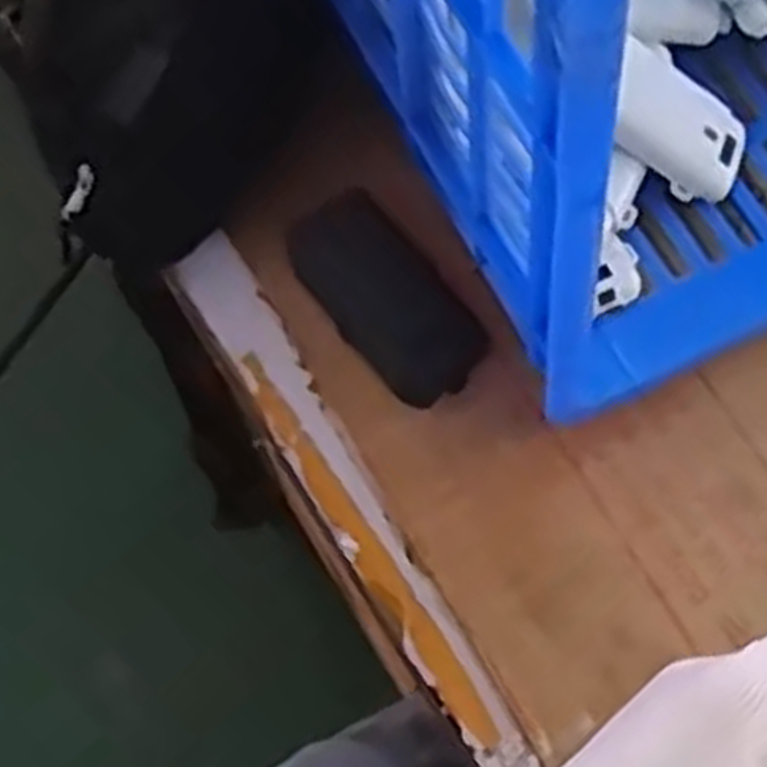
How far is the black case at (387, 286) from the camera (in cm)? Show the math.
Edge pixels: (314, 209), (463, 391)
True size ≈ 11.3 cm
Size in pixels = √((463 − 314)² + (391 − 209)²) = 235 px
Focal length ≈ 1140 px
Distance from the camera = focal length × true size / size in pixels = 1140 × 11.3 / 235 = 54.8 cm
